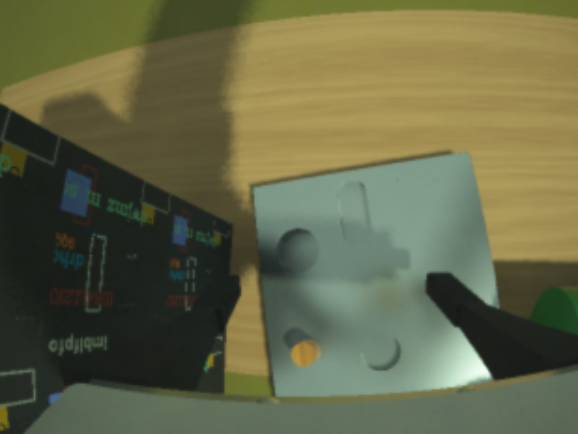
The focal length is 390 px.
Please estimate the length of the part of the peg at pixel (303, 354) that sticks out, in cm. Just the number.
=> 1.4
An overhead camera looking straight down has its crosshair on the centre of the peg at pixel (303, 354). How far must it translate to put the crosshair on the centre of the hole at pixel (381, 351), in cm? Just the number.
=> 3.6
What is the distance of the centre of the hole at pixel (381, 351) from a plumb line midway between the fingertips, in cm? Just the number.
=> 3.7
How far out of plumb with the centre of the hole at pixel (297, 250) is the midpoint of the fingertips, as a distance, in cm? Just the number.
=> 3.1
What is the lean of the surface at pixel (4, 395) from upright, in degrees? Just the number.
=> 0
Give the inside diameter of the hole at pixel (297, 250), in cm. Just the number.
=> 2.3
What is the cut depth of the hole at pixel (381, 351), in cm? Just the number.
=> 0.5
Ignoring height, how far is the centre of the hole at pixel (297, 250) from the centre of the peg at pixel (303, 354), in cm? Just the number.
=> 5.2
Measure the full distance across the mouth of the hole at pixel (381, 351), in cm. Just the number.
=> 1.9
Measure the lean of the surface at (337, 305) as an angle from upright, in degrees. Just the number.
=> 90
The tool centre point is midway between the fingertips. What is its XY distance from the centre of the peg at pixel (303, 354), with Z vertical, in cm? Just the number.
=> 3.7
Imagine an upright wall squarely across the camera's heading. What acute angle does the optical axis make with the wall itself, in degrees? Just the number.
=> 18
